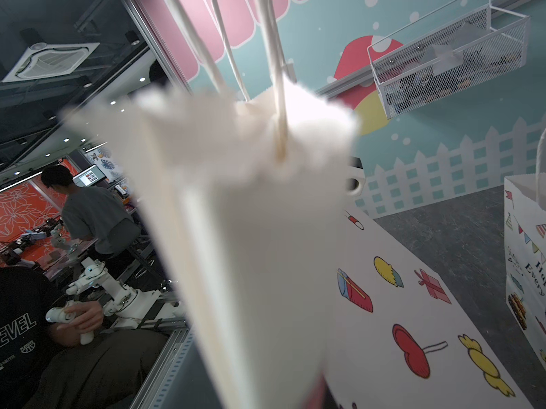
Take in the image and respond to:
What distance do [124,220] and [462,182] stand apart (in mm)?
2801

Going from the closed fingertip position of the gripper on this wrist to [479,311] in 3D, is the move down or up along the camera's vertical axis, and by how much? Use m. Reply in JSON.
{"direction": "down", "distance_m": 0.146}

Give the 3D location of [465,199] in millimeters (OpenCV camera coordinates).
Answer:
(569, -13, 637)

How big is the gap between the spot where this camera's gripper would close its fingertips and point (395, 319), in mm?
68

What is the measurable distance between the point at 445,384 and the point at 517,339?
49.9cm

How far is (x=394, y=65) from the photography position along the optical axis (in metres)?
0.540

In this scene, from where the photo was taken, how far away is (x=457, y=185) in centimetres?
68.8

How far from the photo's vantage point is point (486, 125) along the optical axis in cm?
58.5

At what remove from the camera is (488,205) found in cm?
58.3

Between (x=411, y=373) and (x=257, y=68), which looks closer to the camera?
(x=411, y=373)

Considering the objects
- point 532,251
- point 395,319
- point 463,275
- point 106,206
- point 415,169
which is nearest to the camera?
point 395,319

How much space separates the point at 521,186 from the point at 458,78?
0.935 ft

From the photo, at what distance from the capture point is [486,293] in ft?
1.440

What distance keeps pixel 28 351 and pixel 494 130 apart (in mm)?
1555

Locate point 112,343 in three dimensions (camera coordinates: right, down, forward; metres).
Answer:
(-0.533, 0.434, 0.816)

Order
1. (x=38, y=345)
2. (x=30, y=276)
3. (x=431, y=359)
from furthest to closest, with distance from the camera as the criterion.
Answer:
(x=30, y=276) > (x=38, y=345) > (x=431, y=359)

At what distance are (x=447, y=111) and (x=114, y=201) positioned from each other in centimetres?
283.7

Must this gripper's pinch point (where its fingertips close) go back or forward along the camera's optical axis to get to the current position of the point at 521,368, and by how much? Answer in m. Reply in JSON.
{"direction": "forward", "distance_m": 0.245}

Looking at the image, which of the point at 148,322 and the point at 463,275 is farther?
the point at 148,322

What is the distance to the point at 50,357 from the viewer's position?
0.860 meters

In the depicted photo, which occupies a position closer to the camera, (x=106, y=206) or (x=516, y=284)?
(x=516, y=284)

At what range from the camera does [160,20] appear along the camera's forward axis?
0.662 meters

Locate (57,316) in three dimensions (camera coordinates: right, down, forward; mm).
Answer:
(-719, 350, 826)

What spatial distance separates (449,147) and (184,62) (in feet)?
2.727

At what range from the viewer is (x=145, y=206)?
76mm

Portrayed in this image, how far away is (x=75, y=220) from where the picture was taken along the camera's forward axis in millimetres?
2158

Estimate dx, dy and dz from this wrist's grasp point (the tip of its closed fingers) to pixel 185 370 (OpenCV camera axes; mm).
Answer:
(-252, 392, 587)
